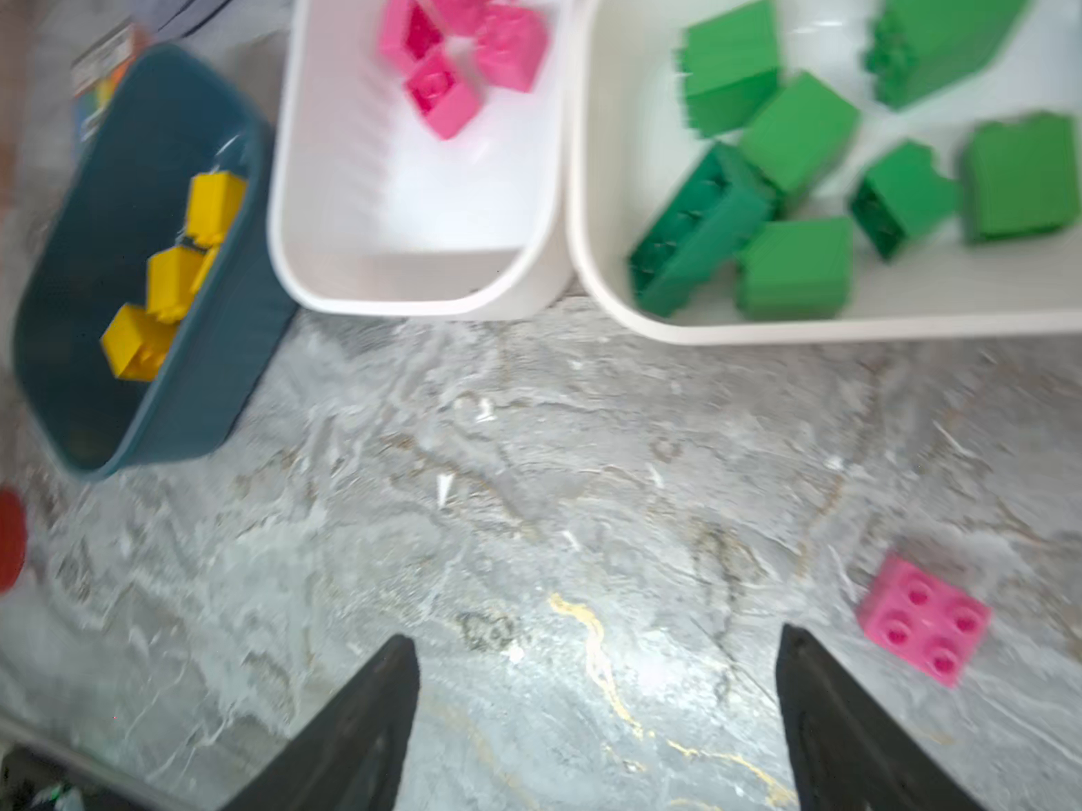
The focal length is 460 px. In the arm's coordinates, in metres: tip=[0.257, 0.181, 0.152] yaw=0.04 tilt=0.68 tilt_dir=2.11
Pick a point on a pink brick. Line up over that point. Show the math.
Pink brick: pixel (922, 619)
Spot straight below the gripper: (687, 539)
Gap right in the picture: about 0.089 m
Gap up in the picture: about -0.020 m
Picture right, in the arm's axes = (cos(yaw), sin(yaw)) = (cos(0.04), sin(0.04)) = (0.999, 0.040)
Picture up, in the arm's axes = (-sin(yaw), cos(yaw)) = (-0.040, 0.999)
Move = gap right * picture right + gap up * picture up = 0.089 * (0.999, 0.040) + (-0.020) * (-0.040, 0.999) = (0.090, -0.016) m
New position = tip + move = (0.257, 0.181) + (0.090, -0.016) = (0.347, 0.165) m
Distance to move = sqrt(0.090^2 + (-0.016)^2) = 0.091 m
Lined up to begin with (within 0.02 m)? 0.091 >= 0.02, so no
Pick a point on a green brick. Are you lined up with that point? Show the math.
Green brick: pixel (725, 203)
Spot straight below the gripper: (687, 539)
Gap right in the picture: about 0.026 m
Gap up in the picture: about 0.127 m
Picture right, in the arm's axes = (cos(yaw), sin(yaw)) = (cos(0.04), sin(0.04)) = (0.999, 0.040)
Picture up, in the arm's axes = (-sin(yaw), cos(yaw)) = (-0.040, 0.999)
Move = gap right * picture right + gap up * picture up = 0.026 * (0.999, 0.040) + 0.127 * (-0.040, 0.999) = (0.021, 0.128) m
New position = tip + move = (0.257, 0.181) + (0.021, 0.128) = (0.278, 0.309) m
Distance to move = sqrt(0.021^2 + 0.128^2) = 0.130 m
Lined up (within 0.02 m)? 0.130 >= 0.02, so no
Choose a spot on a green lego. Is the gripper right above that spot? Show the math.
Green lego: pixel (940, 30)
Spot straight below the gripper: (687, 539)
Gap right in the picture: about 0.106 m
Gap up in the picture: about 0.187 m
Picture right, in the arm's axes = (cos(yaw), sin(yaw)) = (cos(0.04), sin(0.04)) = (0.999, 0.040)
Picture up, in the arm's axes = (-sin(yaw), cos(yaw)) = (-0.040, 0.999)
Move = gap right * picture right + gap up * picture up = 0.106 * (0.999, 0.040) + 0.187 * (-0.040, 0.999) = (0.098, 0.191) m
New position = tip + move = (0.257, 0.181) + (0.098, 0.191) = (0.355, 0.372) m
Distance to move = sqrt(0.098^2 + 0.191^2) = 0.215 m
Lined up (within 0.02 m)? 0.215 >= 0.02, so no
